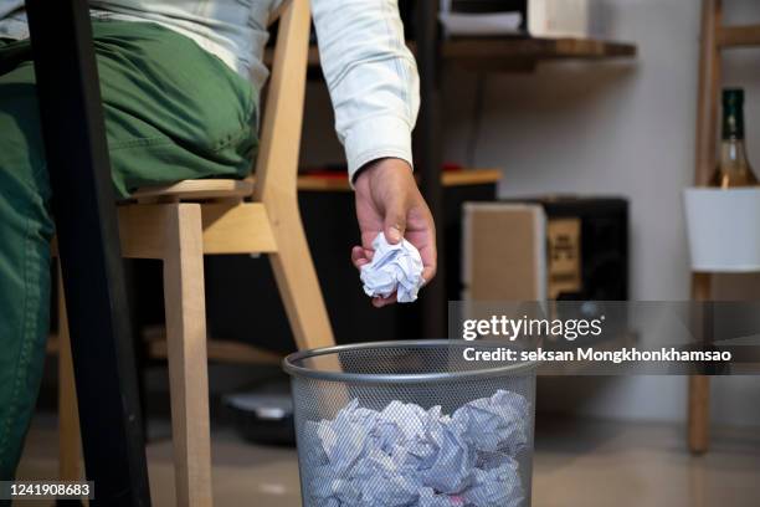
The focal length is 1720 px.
Okay, and how long is the metal waste basket rim?
0.27 meters
between the crumpled white paper in hand at 393,271 and the bottle at 733,146 which is further from camera
the bottle
Quick check: width of the crumpled white paper in hand at 393,271?
0.07 meters
